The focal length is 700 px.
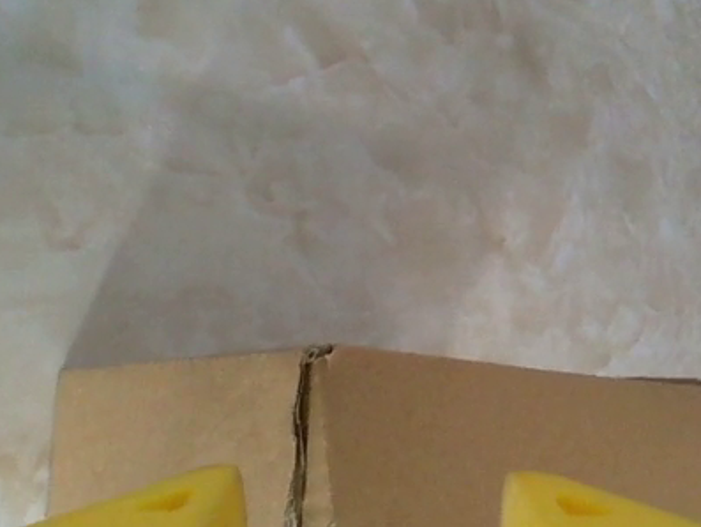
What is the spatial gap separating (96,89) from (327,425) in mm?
191

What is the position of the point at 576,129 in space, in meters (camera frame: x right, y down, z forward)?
(0.152, -0.090, 0.461)

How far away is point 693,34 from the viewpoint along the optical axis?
1.957ft

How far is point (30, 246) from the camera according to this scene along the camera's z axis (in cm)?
24.3

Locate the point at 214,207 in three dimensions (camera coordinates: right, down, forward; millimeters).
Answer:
(-56, -23, 288)

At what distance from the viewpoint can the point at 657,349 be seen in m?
0.484

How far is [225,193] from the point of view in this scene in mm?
292

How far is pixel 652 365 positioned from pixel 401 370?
15.52 inches

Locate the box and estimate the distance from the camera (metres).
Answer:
[415, 501], 0.134 metres

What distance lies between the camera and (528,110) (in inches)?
16.97

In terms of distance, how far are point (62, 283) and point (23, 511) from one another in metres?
0.076

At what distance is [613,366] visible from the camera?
1.469ft

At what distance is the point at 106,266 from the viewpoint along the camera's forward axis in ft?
0.847

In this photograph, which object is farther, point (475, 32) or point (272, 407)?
point (475, 32)

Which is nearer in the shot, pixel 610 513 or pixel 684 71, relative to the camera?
pixel 610 513

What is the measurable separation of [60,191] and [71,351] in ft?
0.187

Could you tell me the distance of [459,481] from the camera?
143 millimetres

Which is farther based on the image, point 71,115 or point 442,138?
point 442,138
